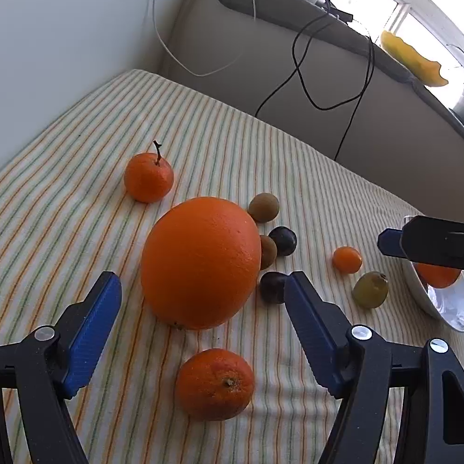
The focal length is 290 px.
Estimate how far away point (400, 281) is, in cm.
26.4
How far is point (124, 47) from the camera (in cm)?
31.0
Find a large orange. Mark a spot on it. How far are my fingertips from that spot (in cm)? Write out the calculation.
Where the fingertips would meet: at (202, 276), depth ~ 13.1 cm
Large orange: at (202, 253), depth ~ 12.9 cm
Forward = object depth - fingertip depth = 12.9 - 13.1 = -0.2 cm
Right of the fingertips ~ 0.0 cm
Down from the fingertips ~ -1.1 cm
Straight-line distance = sqrt(forward**2 + right**2 + down**2) = sqrt((-0.2)**2 + 0.0**2 + (-1.1)**2) = 1.1 cm
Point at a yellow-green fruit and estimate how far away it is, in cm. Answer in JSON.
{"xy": [371, 289], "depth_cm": 20.7}
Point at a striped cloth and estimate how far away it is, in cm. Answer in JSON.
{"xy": [27, 247], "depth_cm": 14.9}
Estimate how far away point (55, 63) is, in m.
0.191
